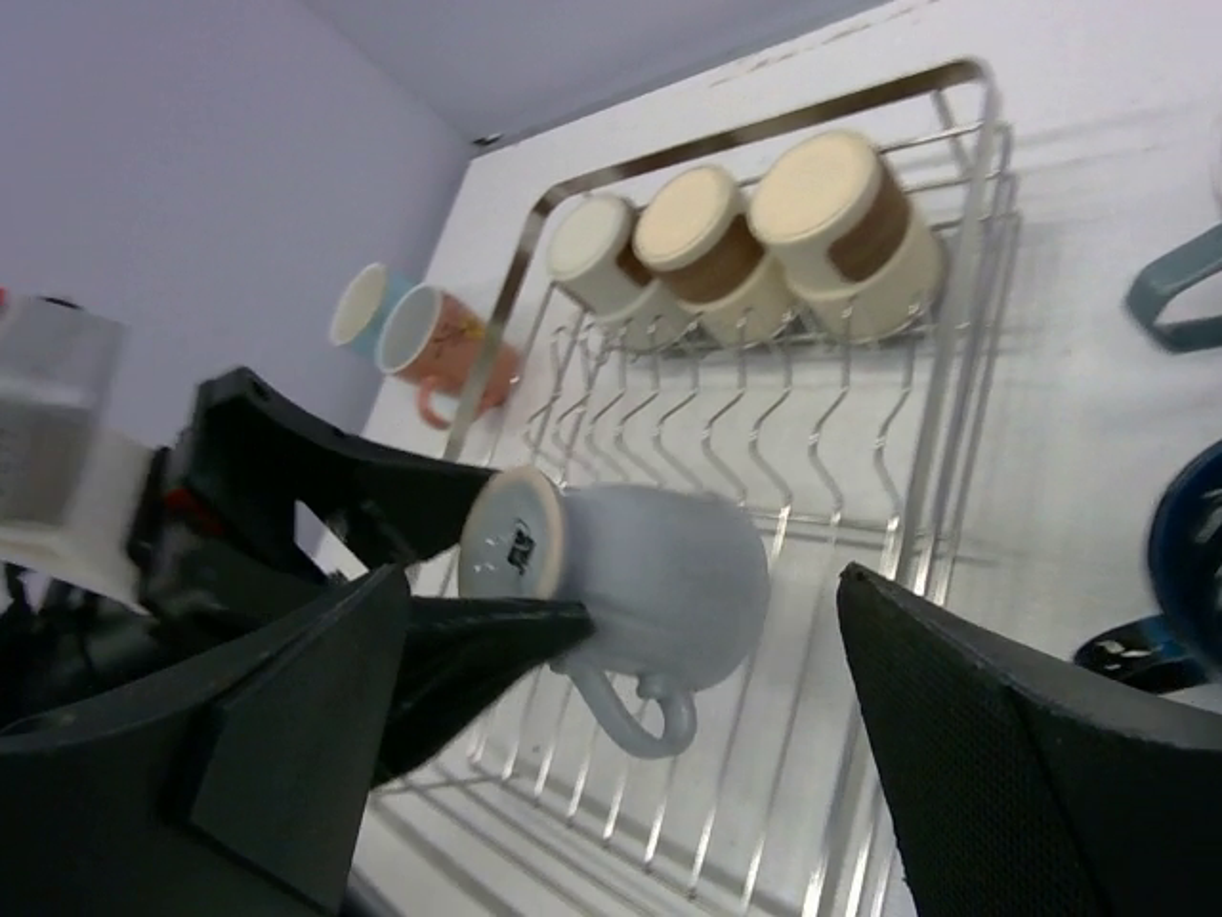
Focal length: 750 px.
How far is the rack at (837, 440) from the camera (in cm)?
45.0
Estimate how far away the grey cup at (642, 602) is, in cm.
29.0
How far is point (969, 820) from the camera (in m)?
0.09
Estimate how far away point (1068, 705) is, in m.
0.07
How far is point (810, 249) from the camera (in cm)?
34.5
